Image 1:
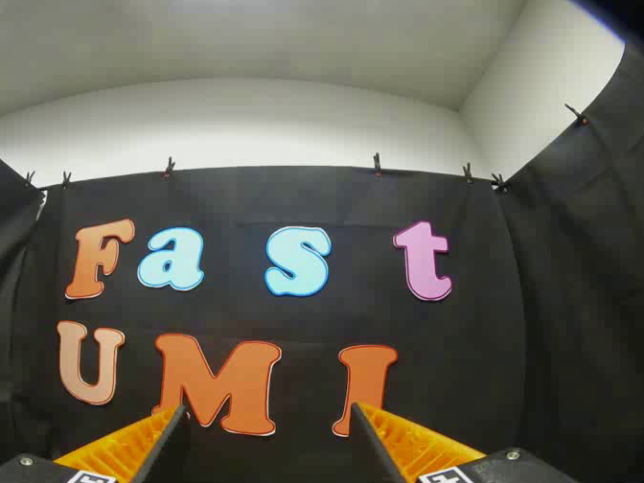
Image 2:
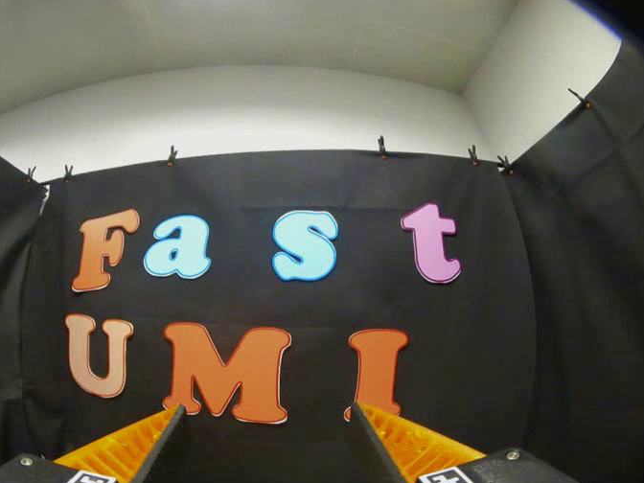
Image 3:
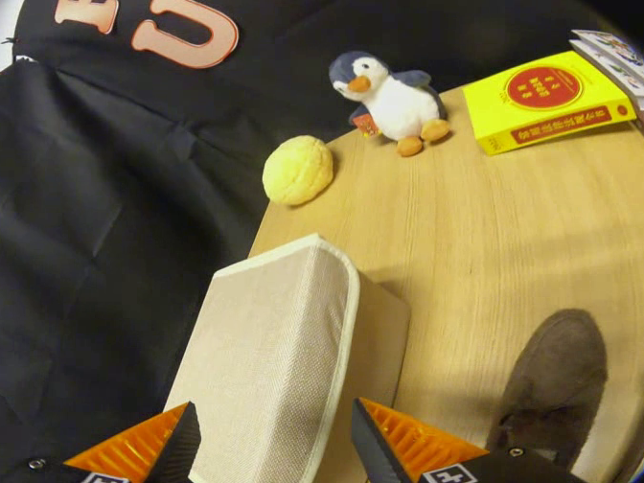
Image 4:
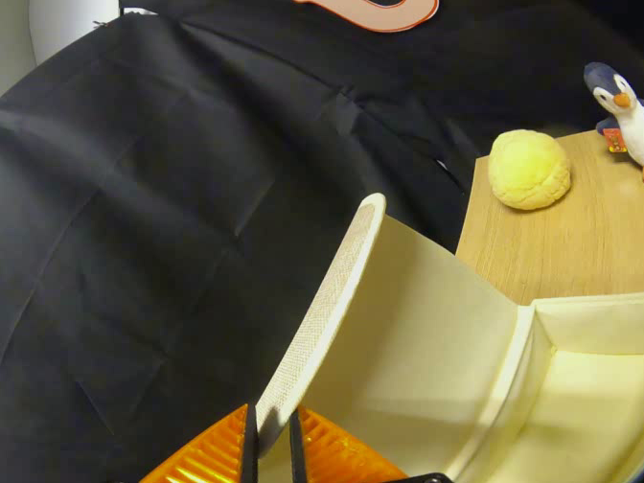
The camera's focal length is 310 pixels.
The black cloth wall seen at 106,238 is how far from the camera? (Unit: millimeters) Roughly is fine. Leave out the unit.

648

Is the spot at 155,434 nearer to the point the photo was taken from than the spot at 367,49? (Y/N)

Y

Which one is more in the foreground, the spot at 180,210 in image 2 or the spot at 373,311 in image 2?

spot at 373,311 in image 2

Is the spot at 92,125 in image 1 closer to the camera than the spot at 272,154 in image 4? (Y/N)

N

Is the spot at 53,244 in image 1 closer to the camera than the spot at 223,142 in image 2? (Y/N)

Y

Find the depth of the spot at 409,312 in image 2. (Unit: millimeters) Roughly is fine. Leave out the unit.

872

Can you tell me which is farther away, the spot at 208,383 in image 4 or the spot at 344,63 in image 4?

spot at 344,63 in image 4

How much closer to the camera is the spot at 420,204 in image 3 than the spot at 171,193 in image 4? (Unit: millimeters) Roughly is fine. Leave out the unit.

294

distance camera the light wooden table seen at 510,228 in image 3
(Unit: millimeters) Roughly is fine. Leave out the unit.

326

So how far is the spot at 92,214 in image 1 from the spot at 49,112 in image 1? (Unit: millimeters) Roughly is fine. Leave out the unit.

2103

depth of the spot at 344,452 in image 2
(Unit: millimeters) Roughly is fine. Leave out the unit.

685

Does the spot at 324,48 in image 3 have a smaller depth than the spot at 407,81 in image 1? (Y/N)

Y

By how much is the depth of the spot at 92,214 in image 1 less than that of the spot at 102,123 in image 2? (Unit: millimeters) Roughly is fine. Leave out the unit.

672

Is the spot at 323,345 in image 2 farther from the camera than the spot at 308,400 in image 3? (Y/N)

Y

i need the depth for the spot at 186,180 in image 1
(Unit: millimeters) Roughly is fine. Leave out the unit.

1150

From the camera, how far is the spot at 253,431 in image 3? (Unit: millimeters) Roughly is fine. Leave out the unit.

179

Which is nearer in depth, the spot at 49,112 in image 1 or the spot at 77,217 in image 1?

spot at 77,217 in image 1

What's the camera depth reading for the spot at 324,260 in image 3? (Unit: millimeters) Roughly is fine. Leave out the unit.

256

